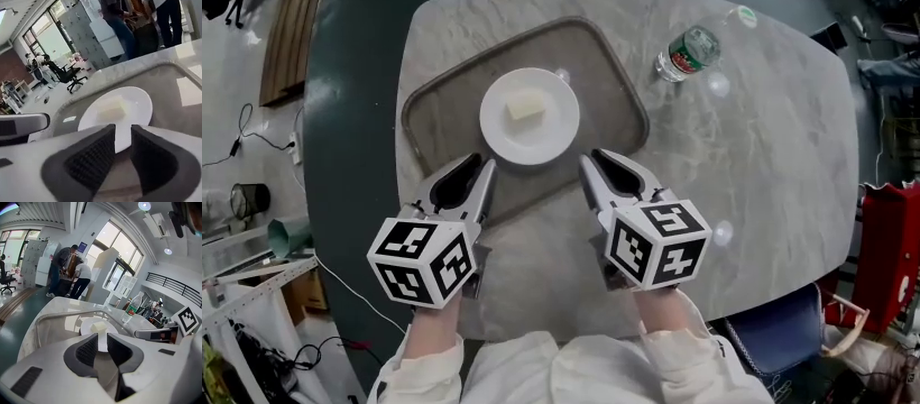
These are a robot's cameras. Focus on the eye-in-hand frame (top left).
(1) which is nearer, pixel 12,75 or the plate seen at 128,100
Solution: The plate seen at 128,100
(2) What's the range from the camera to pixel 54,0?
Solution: ~288.3 centimetres
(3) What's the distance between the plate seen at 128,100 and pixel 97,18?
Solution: ~261.5 centimetres
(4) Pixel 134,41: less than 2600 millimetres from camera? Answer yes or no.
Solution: Yes
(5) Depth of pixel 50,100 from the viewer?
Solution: ~346.4 centimetres
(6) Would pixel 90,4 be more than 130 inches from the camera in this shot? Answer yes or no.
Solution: No
